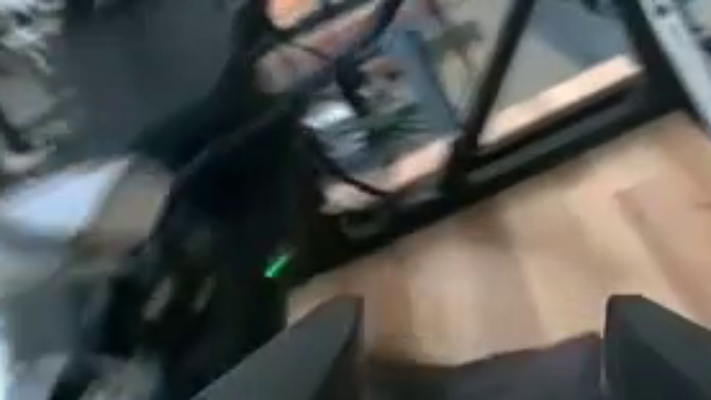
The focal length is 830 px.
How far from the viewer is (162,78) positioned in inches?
11.70

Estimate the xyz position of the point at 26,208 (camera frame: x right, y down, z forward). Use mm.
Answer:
(-281, 7, 738)

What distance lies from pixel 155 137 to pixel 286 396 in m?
0.236

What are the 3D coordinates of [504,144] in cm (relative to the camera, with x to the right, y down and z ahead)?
(14.7, -5.4, 80.5)

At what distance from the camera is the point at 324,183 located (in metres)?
0.839

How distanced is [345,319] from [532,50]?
77.3 cm

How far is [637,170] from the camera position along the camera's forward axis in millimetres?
691

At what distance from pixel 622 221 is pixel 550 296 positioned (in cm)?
9.0

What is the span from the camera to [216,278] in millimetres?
323

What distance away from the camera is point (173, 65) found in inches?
11.76

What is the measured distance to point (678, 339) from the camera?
0.284 feet

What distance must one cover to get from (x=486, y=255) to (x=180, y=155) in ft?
1.391

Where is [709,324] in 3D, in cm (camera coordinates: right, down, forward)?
(21.9, 7.7, 49.8)

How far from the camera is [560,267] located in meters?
0.626

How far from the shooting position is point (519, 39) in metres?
0.714

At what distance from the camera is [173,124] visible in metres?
0.299

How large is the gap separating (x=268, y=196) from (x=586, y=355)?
20.9cm
